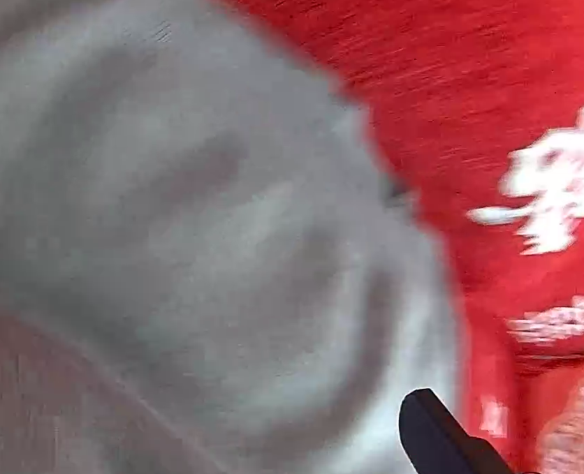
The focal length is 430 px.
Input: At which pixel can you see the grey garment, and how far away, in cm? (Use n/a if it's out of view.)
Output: (105, 237), 13.7 centimeters
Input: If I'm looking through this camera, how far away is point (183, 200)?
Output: 16.1 centimeters
